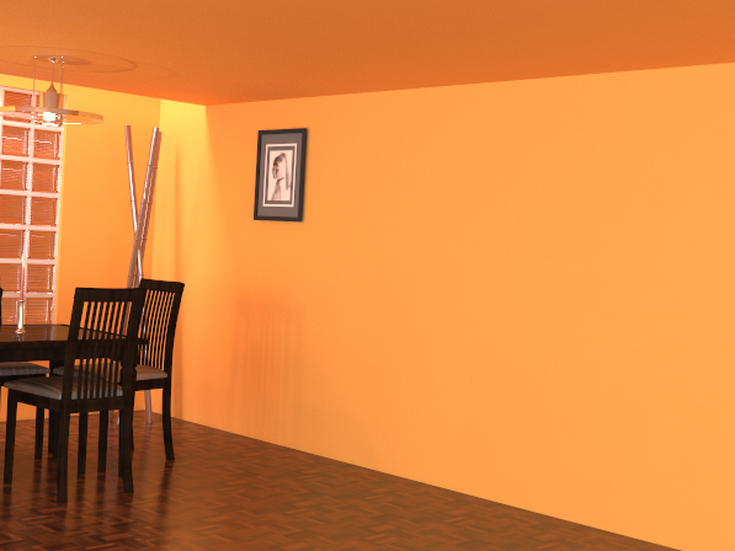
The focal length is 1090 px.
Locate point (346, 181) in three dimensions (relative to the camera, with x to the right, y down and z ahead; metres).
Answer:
(-0.10, -0.44, 5.10)

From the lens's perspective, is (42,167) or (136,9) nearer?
(136,9)

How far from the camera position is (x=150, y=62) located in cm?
445

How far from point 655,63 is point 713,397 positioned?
119cm

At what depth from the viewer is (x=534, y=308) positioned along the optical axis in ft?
14.2

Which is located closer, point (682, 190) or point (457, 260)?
point (682, 190)

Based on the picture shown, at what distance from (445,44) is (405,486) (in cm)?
192

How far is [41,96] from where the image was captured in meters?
4.46

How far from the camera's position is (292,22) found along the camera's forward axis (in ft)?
11.4

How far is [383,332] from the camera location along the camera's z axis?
4.91m

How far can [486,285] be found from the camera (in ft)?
14.8

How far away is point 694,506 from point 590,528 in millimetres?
437

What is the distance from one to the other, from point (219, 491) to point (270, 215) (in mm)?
1598

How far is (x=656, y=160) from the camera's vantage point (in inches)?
156

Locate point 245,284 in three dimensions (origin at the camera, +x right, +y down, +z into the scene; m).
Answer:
(-0.63, 0.05, 5.61)

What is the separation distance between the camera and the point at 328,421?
5162 mm

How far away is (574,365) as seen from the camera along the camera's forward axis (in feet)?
13.8

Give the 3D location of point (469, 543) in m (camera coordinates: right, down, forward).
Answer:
(0.36, 0.93, 3.82)

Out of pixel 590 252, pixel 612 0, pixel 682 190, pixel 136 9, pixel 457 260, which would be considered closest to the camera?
pixel 612 0

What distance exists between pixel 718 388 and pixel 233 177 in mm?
2852

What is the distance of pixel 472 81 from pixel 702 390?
1.57 meters

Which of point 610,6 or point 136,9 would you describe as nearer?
point 610,6

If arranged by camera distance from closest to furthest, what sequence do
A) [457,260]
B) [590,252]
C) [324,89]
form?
[590,252] < [457,260] < [324,89]
